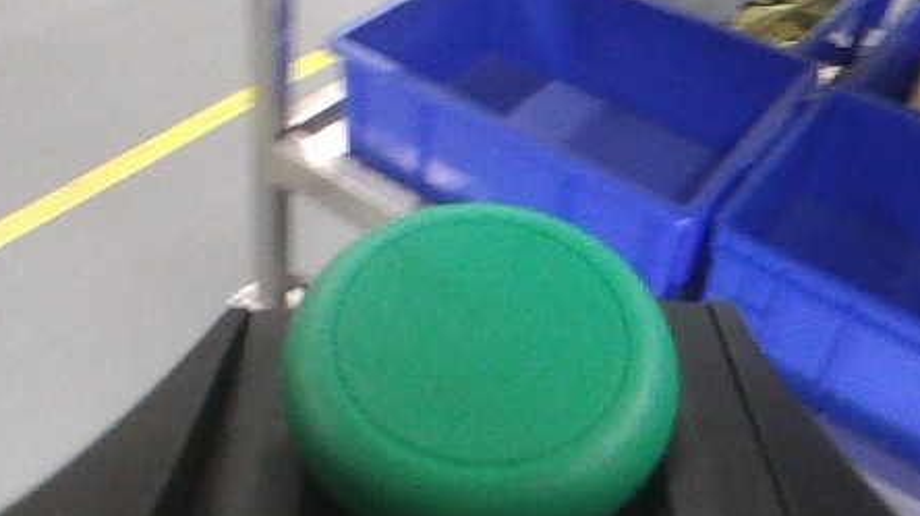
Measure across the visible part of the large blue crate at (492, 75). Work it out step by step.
True size ~ 45.0 cm
Endpoints: (360, 20), (735, 178)
Size in the image = sqrt((735 - 360)**2 + (178 - 20)**2) = 407 px
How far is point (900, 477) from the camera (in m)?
0.892
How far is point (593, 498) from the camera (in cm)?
8.3
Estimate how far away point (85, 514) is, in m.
0.076
